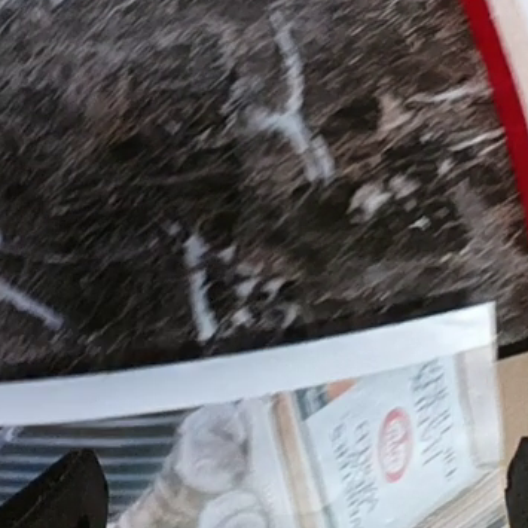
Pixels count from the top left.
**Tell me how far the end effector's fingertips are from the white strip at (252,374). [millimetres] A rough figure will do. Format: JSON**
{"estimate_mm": 80}

